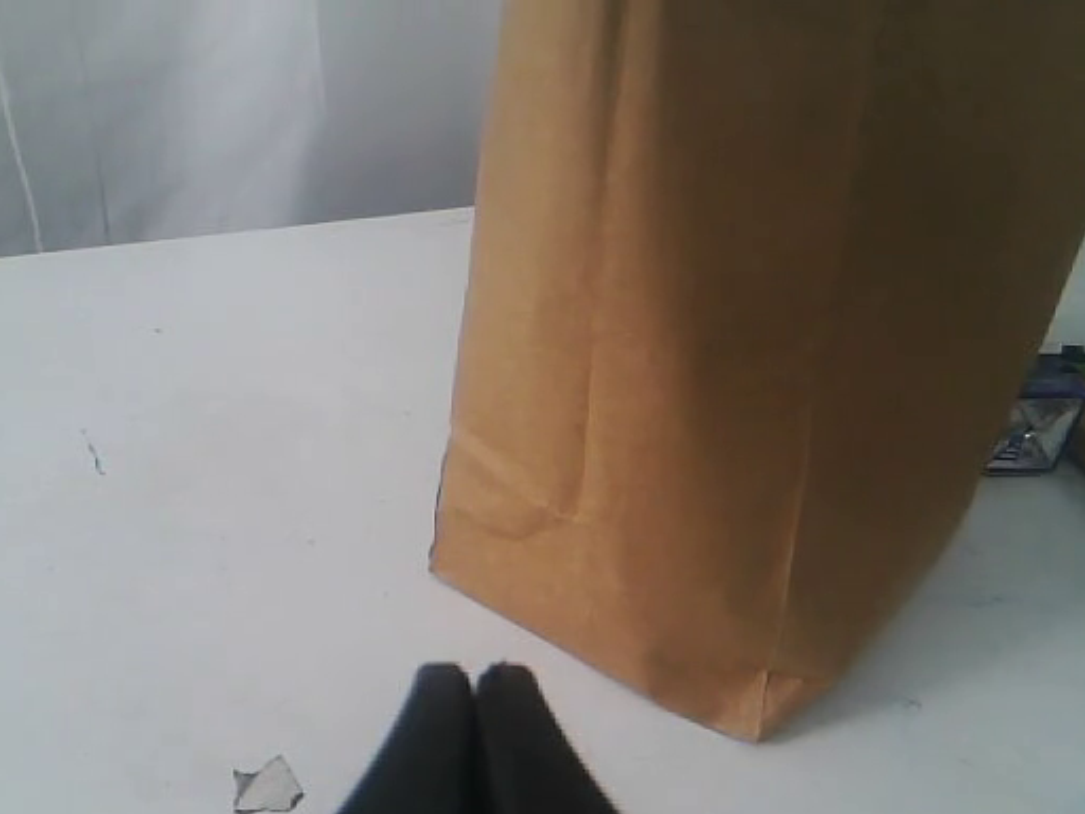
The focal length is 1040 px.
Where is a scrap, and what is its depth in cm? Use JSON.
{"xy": [268, 785], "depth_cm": 31.5}
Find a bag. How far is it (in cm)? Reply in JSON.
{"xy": [761, 319], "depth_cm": 26.6}
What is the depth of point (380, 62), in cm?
73.6
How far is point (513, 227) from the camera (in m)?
0.295
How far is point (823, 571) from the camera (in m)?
0.315
